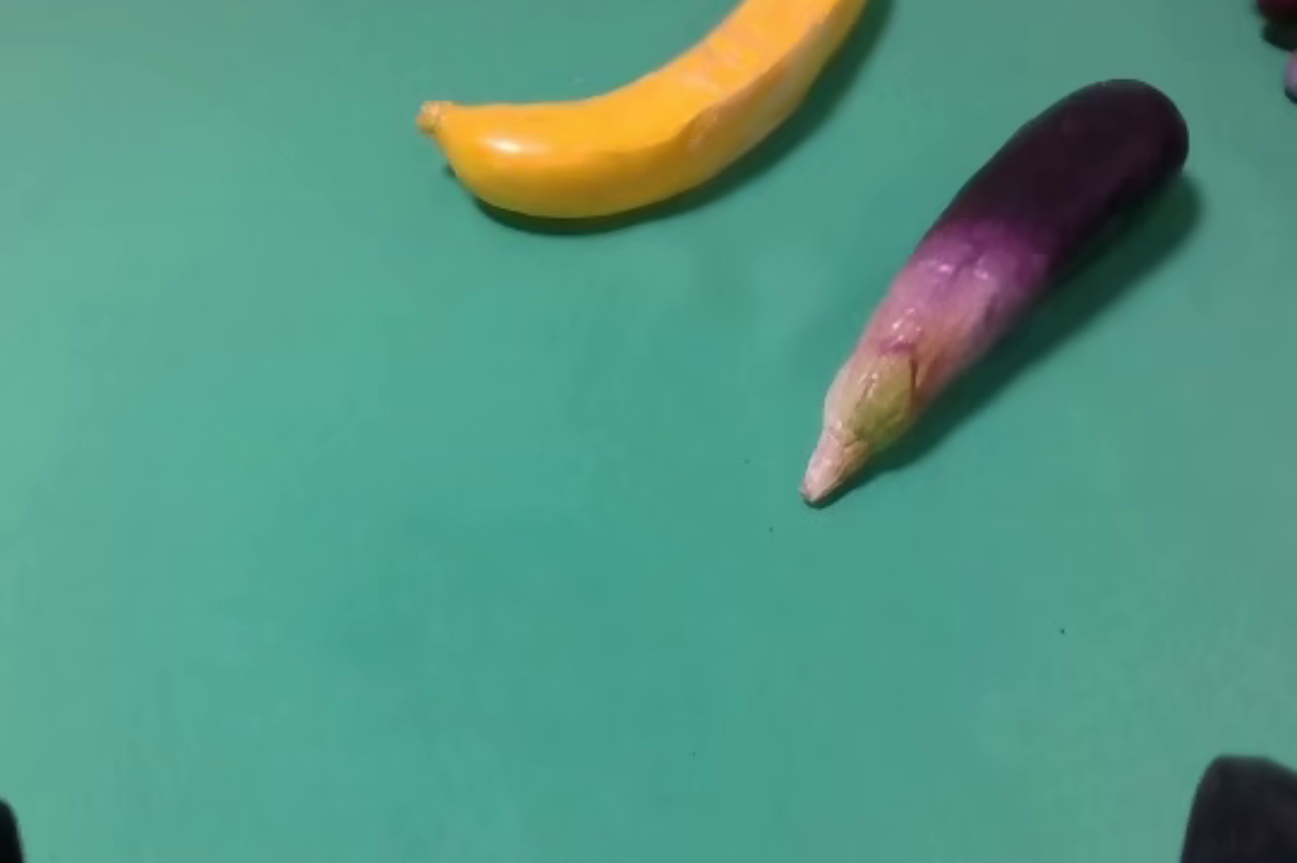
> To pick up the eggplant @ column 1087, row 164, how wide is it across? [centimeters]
3.6
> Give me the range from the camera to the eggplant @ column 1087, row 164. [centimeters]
42.8
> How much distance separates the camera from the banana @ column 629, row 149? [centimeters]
45.3
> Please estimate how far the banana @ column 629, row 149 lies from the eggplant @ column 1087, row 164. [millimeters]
134
